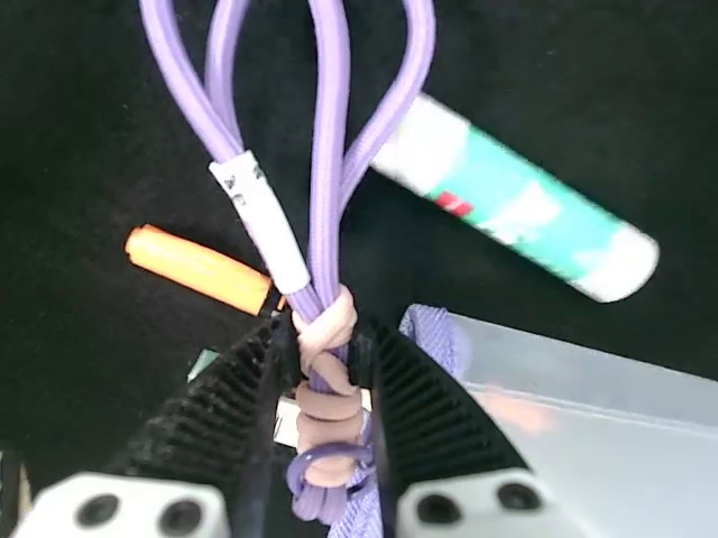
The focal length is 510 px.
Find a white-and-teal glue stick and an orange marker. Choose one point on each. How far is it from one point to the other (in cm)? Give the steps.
White-and-teal glue stick: at (444, 159), depth ≈ 12.7 cm
Orange marker: at (198, 268), depth ≈ 15.0 cm
Difference in the image plane ≈ 7.4 cm
Depth difference = 15.0 - 12.7 = 2.3 cm
Distance = √(difference in the image plane² + depth difference²) = √(7.4² + 2.3²) = 7.7 cm
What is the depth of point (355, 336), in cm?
12.5
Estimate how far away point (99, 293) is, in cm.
16.5
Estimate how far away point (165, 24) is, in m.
0.102
